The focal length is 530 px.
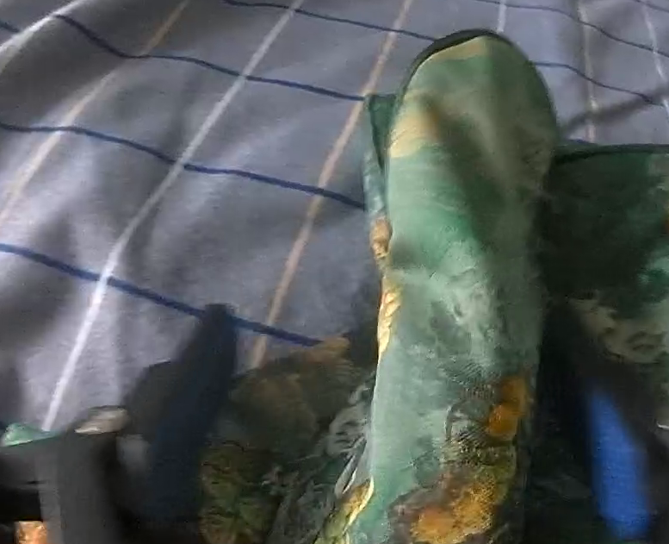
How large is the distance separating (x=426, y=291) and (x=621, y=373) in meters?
0.039

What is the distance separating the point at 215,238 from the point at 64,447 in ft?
0.312

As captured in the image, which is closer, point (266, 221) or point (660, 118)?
point (266, 221)

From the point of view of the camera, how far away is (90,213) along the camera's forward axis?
156 millimetres

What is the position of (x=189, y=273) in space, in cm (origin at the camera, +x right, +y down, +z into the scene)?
(-4.2, 0.1, 15.0)

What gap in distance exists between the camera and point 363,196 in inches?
6.81

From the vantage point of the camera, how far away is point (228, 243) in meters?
0.158

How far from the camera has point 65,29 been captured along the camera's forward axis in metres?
0.187

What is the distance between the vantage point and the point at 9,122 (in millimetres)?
172

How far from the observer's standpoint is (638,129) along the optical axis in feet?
0.672

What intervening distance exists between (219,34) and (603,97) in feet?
0.582

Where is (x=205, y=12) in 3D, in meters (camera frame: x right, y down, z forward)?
(-0.060, -0.113, 0.213)

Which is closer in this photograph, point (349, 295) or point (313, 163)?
point (349, 295)

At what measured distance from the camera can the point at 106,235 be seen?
0.153m

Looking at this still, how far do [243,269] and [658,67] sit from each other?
0.241 metres

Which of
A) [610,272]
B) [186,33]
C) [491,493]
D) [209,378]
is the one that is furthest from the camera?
[186,33]

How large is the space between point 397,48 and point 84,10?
0.141m

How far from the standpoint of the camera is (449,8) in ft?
0.787

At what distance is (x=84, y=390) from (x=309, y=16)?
0.184 meters

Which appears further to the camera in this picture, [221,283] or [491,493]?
[221,283]

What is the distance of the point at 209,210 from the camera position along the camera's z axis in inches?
6.42

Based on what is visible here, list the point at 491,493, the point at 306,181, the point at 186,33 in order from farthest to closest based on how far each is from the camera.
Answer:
the point at 186,33, the point at 306,181, the point at 491,493

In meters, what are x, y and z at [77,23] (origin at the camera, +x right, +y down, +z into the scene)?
(-0.112, -0.099, 0.189)
